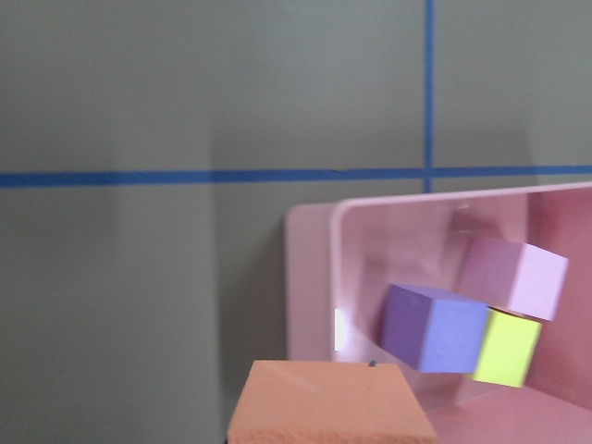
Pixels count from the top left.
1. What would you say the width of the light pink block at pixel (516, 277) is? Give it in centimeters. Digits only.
6.1
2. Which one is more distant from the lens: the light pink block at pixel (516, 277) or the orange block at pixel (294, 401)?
light pink block
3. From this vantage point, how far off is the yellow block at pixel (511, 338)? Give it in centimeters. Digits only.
38.6
